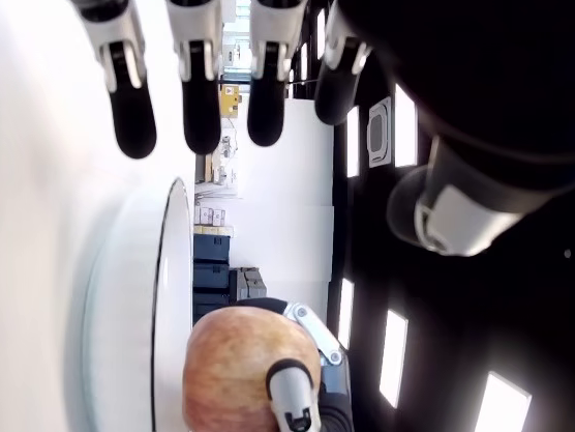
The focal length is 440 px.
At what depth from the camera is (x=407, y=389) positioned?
2.521 meters

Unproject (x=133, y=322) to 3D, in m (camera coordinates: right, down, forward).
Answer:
(-0.049, 0.034, 0.129)

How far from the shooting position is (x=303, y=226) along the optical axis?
3.407 metres

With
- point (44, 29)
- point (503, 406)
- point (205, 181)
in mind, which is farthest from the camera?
point (205, 181)

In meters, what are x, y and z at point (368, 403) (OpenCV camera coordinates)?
(0.610, 1.377, 2.923)

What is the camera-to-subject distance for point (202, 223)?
3150 mm

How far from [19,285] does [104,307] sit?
0.123 ft

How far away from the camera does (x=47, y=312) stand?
4.73 inches

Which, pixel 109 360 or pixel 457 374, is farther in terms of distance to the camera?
pixel 457 374

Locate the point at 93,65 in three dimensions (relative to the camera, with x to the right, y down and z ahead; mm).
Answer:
(-81, -64, 160)

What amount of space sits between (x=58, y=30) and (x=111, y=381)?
120 mm

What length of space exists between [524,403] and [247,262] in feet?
7.547

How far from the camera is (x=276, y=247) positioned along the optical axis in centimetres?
334.0

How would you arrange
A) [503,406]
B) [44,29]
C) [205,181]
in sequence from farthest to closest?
[205,181]
[503,406]
[44,29]

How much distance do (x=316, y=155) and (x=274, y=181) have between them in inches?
16.10

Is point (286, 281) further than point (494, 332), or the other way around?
point (286, 281)

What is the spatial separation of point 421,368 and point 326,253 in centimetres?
132.8

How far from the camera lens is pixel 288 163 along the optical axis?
3.355m

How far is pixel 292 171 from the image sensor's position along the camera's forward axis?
11.041ft

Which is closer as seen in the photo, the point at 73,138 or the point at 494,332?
the point at 73,138

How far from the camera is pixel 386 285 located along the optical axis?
2965 millimetres

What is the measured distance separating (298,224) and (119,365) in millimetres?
3270

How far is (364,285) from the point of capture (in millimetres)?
3247
